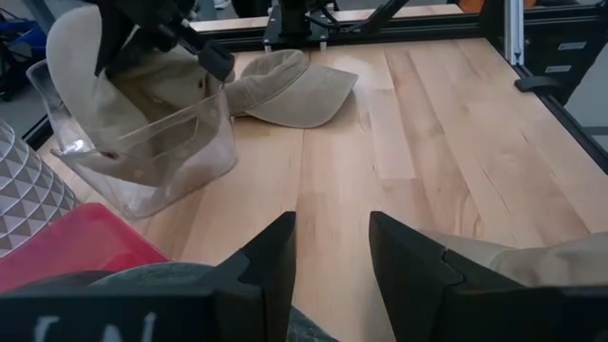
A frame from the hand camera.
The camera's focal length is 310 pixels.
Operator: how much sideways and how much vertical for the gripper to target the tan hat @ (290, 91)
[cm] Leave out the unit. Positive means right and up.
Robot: (-3.6, 1.5)
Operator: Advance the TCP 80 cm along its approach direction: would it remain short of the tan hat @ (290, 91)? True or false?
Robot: False
